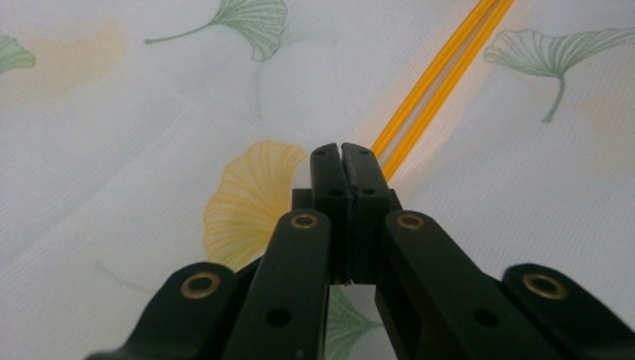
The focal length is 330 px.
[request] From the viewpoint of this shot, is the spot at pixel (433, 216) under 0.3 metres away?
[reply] yes
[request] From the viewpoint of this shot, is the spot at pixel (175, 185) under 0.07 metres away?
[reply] no
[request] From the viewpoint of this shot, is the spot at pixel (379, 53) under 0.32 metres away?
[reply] yes
